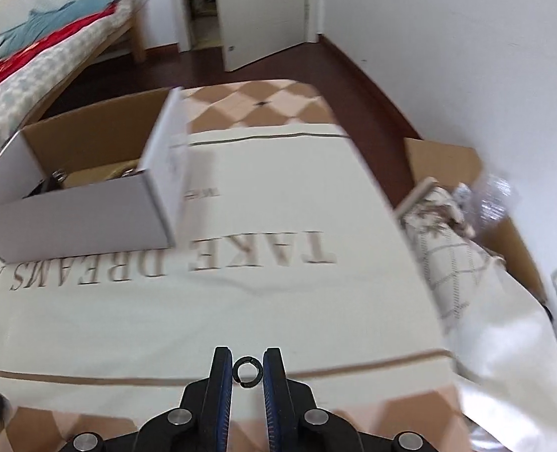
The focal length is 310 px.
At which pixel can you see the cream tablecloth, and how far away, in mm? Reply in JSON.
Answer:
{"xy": [159, 318], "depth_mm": 176}

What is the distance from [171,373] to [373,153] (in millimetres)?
1051

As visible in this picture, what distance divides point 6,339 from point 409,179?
108.3 centimetres

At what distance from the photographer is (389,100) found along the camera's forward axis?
1186mm

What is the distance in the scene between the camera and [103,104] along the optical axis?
23.1 centimetres

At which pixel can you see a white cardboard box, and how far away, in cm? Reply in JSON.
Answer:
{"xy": [74, 213], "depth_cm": 17.1}

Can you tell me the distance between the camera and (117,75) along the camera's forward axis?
1646mm

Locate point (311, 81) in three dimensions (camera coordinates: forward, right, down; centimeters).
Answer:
(143.2, 18.0, -73.3)

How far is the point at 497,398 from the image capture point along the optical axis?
1.135 ft

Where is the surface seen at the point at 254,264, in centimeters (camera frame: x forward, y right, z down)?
(20.4, -1.6, 2.6)

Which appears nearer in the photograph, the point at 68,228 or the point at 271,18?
the point at 68,228

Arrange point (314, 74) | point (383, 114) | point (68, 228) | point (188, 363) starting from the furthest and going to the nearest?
point (314, 74) > point (383, 114) > point (68, 228) > point (188, 363)

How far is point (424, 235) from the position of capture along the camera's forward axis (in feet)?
1.788

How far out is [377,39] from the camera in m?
1.157

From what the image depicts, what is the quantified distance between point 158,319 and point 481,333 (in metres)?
0.503

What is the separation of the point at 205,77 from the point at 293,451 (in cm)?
169.5

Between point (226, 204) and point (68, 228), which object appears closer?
point (68, 228)

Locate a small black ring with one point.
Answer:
(248, 373)

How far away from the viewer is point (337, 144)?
0.981 feet

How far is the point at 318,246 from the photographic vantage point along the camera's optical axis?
0.709 ft
